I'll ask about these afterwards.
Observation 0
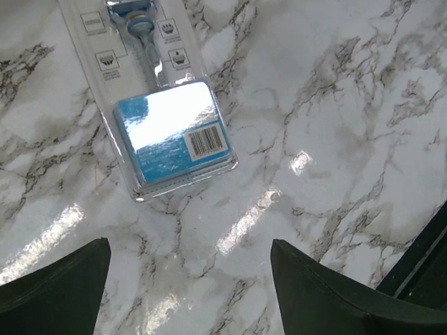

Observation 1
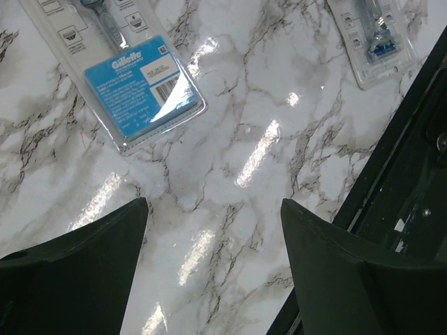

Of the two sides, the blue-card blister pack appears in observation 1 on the left.
